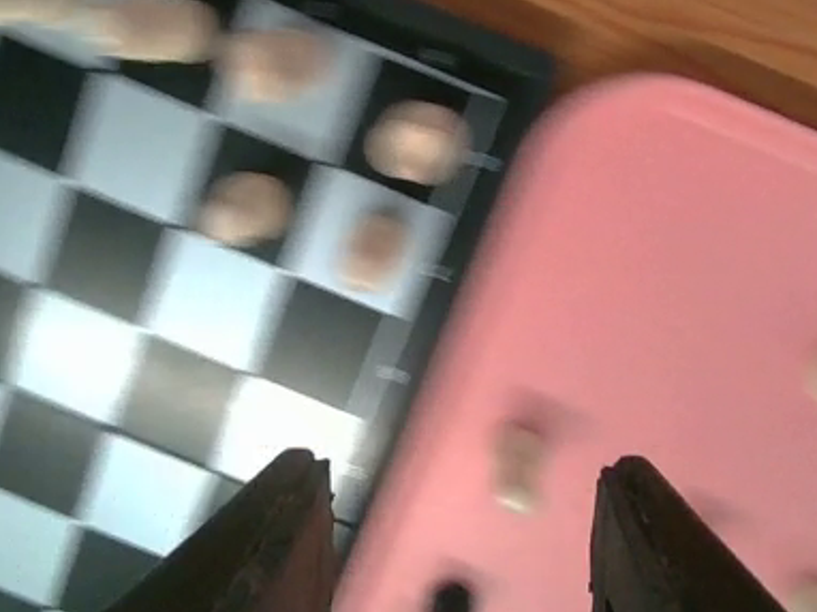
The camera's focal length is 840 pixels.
[request] Forward distance along the tool axis, fingertips to the pink tray located at column 683, row 242, in cm? Reply in plain English.
[reply] 13.0 cm from the fingertips.
[request] how far left or right do the fingers have to go to be in line with the board located at column 37, row 375
Answer in cm. Reply in plain English.
[reply] 12.2 cm left, approximately.
[request] Is 8 cm more than the distance from the fingertips to the pawn located at column 244, row 210? Answer yes or no.
[reply] No.
[request] What's the sideways correction so the jaws line up with the pink tray located at column 683, row 242, in cm? Reply in plain English.
[reply] Approximately 5.6 cm right.
[request] How far must I push the gripper forward so the fingertips line up with the board located at column 37, row 375, in cm? Reply in plain English.
[reply] The board located at column 37, row 375: 11.6 cm.
